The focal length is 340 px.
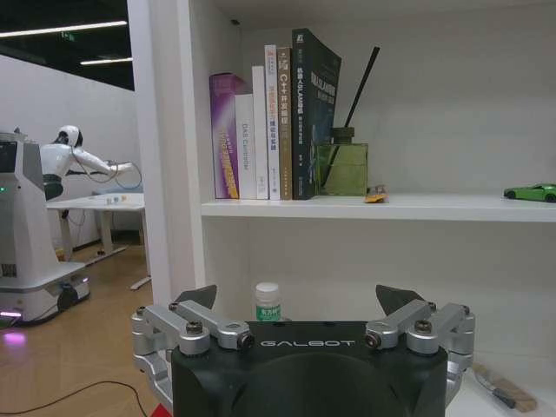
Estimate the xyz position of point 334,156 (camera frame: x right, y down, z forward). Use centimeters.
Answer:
(9.6, -9.7, 59.0)

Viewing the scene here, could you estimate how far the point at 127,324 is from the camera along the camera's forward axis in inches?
91.30

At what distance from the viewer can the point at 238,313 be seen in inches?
28.20

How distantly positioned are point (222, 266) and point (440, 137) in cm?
48.6

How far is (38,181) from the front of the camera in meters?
2.379

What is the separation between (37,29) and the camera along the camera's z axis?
579.0cm

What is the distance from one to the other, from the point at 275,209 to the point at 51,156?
2743mm

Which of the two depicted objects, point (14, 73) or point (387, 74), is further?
point (14, 73)

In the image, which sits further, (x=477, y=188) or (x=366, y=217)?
(x=477, y=188)

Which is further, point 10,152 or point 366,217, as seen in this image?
point 10,152

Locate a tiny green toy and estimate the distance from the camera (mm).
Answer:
(530, 192), 490 mm

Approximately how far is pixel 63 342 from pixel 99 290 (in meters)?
0.827

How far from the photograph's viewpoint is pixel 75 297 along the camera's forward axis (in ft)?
8.660

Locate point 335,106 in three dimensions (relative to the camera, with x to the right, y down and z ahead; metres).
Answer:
(0.116, -0.217, 0.693)

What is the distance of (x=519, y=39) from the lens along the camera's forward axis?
0.605m

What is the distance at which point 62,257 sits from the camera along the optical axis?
349.1cm

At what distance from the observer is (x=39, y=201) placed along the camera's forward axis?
2387 millimetres

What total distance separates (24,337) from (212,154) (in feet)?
8.084
